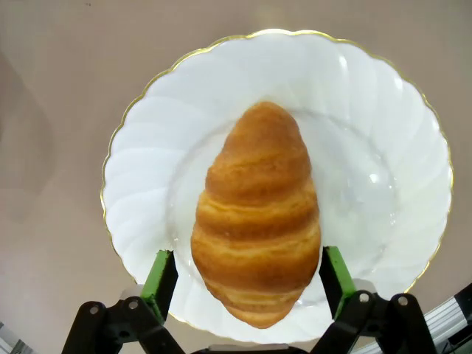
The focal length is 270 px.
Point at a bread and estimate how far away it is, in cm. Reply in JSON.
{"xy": [256, 217], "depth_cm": 11.3}
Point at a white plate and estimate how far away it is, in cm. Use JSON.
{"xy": [368, 133], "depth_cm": 12.1}
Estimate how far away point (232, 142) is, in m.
0.116
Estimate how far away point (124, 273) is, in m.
0.194
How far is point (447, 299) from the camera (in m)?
0.187
